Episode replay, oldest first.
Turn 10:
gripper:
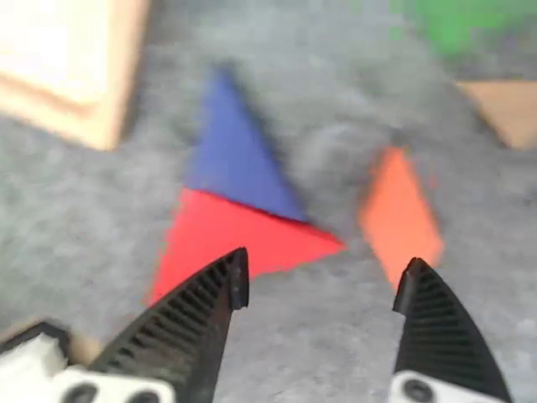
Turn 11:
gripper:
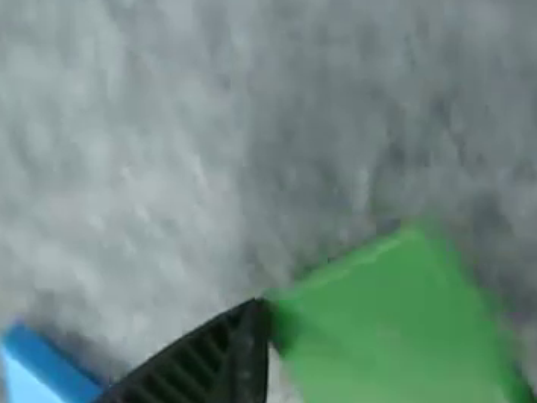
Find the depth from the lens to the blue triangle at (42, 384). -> The estimated depth of the blue triangle at (42, 384) from the camera is 128 millimeters.
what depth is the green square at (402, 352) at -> The green square at (402, 352) has a depth from the camera of 118 millimeters.
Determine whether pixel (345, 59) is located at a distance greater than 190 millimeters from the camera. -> No.
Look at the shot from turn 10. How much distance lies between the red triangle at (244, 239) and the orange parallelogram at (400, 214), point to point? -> The Euclidean distance from the red triangle at (244, 239) to the orange parallelogram at (400, 214) measures 70 millimeters.
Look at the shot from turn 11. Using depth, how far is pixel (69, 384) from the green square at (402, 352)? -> The direct distance between pixel (69, 384) and the green square at (402, 352) works out to 63 millimeters.
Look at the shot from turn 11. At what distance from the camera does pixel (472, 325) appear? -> The distance between the camera and pixel (472, 325) comes out to 113 millimeters.
